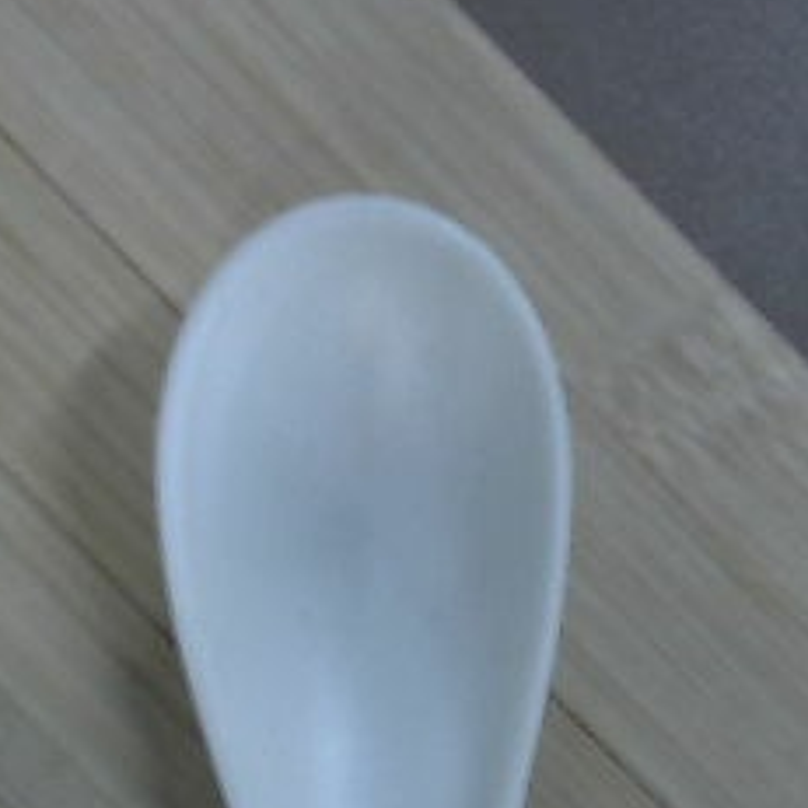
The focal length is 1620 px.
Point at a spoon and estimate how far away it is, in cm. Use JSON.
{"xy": [358, 463], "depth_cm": 14.7}
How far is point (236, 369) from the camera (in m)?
0.148
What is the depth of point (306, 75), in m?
0.158
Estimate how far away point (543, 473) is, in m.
0.147
